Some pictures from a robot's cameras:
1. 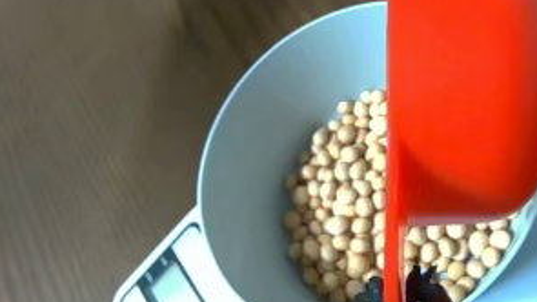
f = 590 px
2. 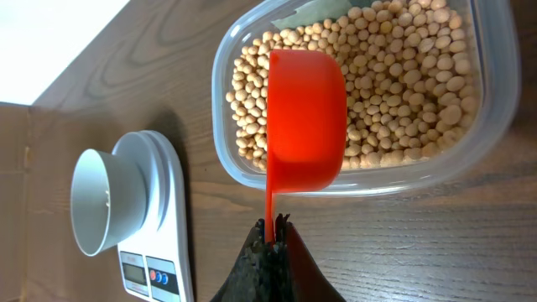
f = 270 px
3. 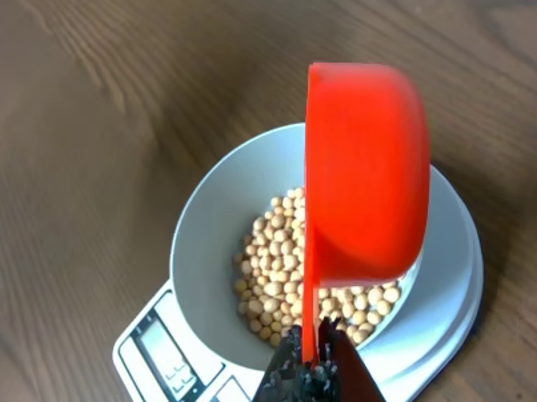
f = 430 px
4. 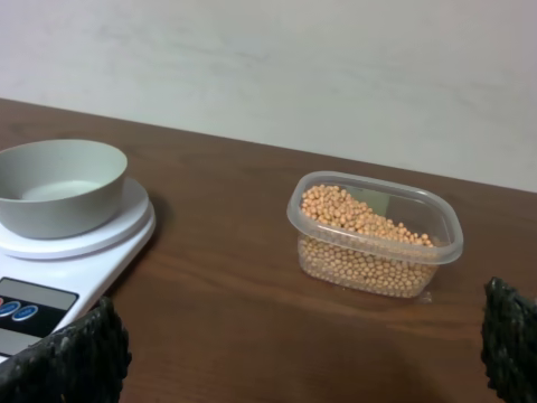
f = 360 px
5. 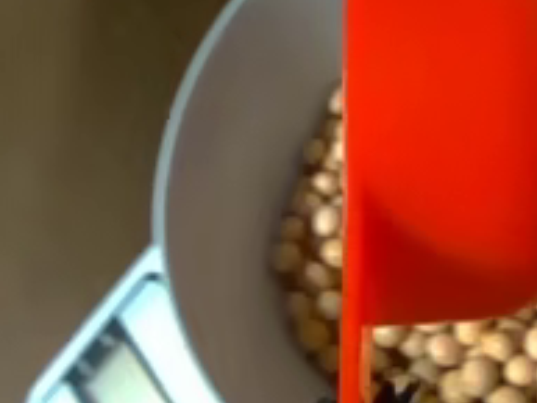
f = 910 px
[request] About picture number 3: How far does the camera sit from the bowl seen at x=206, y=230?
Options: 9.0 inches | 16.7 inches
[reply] 9.0 inches
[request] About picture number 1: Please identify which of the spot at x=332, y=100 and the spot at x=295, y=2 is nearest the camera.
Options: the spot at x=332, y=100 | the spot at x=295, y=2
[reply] the spot at x=332, y=100
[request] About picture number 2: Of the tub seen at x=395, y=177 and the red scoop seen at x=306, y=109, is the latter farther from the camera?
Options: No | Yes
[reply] No
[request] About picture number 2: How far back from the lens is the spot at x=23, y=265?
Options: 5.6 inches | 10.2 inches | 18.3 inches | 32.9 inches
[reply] 32.9 inches
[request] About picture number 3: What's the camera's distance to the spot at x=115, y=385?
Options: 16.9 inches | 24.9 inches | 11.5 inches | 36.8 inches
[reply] 11.5 inches
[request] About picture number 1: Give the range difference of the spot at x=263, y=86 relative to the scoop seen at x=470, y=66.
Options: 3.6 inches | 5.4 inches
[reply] 5.4 inches
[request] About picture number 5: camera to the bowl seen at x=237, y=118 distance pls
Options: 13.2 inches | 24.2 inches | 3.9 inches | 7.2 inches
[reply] 7.2 inches
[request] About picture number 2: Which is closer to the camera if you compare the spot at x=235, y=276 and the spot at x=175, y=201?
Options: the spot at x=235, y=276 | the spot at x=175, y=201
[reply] the spot at x=235, y=276
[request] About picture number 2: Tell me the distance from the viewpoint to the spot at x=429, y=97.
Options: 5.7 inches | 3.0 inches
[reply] 5.7 inches
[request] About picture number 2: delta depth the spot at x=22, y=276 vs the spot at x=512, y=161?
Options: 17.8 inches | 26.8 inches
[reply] 26.8 inches
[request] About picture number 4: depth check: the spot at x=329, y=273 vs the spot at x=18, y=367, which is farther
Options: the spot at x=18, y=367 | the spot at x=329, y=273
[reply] the spot at x=329, y=273
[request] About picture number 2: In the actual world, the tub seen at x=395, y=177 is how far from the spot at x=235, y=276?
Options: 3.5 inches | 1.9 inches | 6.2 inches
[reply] 3.5 inches
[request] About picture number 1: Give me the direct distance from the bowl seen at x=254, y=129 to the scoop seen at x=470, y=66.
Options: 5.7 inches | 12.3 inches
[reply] 5.7 inches
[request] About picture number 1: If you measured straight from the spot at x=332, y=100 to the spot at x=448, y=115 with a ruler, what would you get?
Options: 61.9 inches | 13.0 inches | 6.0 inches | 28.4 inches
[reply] 6.0 inches
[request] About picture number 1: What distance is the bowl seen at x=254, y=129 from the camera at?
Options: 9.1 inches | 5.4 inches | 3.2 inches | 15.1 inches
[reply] 9.1 inches
